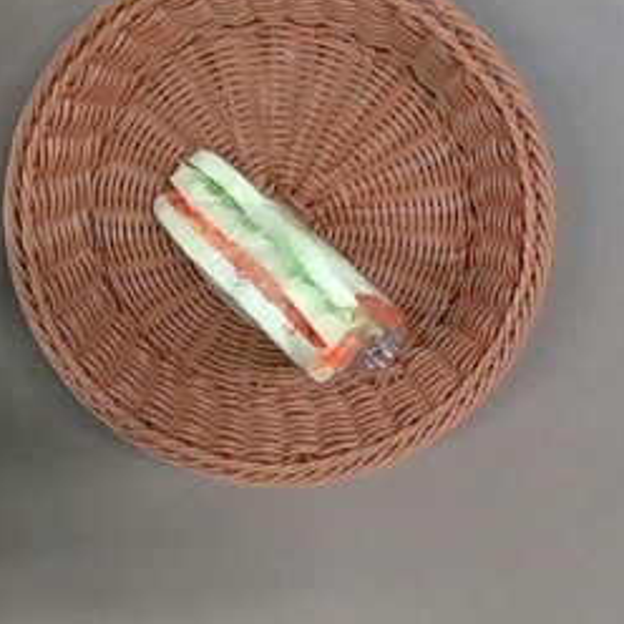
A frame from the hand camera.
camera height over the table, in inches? ~22.5 inches
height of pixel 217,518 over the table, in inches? ~0.0 inches
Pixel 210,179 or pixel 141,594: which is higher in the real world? pixel 210,179
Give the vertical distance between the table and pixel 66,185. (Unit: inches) ~1.2 inches
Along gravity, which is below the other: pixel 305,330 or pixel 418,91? pixel 418,91
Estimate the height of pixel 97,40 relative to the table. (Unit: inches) ~2.2 inches
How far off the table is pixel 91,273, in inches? ~0.8 inches
